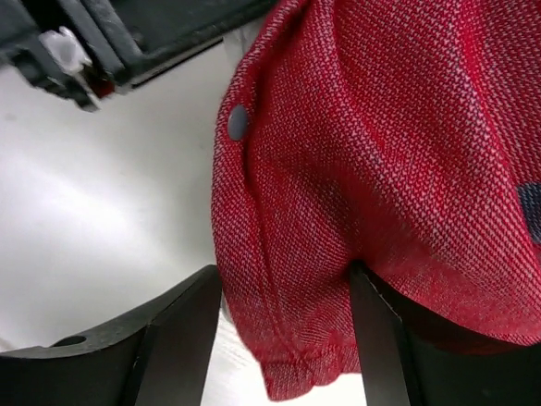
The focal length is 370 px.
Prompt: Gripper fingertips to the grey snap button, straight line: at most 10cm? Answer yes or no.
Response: yes

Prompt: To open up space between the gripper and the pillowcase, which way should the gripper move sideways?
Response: left

